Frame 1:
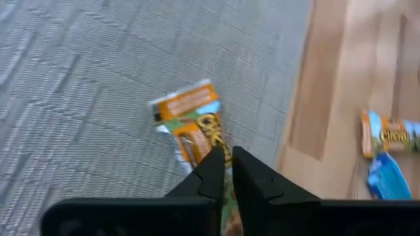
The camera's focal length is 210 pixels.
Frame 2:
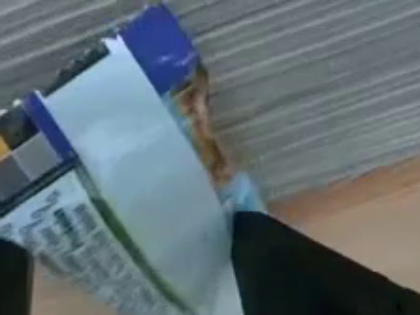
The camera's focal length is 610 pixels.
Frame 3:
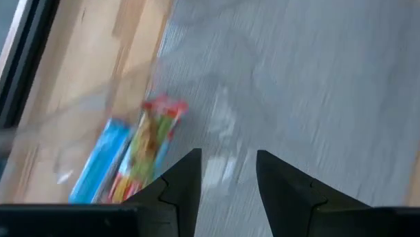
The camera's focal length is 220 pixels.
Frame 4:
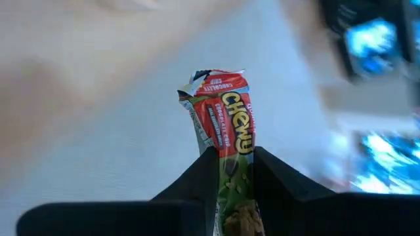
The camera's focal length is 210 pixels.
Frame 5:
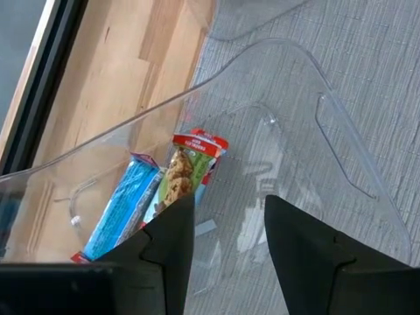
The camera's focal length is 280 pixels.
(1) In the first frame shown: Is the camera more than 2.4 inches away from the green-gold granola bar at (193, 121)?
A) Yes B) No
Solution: A
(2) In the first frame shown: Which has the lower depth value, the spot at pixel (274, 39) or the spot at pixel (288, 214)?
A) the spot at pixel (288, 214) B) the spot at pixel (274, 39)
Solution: A
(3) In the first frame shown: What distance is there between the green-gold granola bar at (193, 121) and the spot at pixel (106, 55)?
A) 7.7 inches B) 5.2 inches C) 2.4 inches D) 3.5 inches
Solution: C
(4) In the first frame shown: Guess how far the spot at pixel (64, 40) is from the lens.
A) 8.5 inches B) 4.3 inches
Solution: B
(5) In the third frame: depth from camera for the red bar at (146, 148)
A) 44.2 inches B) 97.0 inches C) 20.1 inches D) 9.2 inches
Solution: D
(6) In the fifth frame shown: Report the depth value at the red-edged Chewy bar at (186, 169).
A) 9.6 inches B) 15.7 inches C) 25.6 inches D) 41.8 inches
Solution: A
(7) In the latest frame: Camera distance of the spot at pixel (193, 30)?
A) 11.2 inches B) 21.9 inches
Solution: A
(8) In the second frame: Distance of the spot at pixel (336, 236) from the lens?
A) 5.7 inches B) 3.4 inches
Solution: A
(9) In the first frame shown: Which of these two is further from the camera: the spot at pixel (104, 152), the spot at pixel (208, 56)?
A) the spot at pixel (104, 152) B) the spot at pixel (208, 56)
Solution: B
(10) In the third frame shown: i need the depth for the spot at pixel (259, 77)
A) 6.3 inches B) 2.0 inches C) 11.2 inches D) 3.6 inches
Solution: C
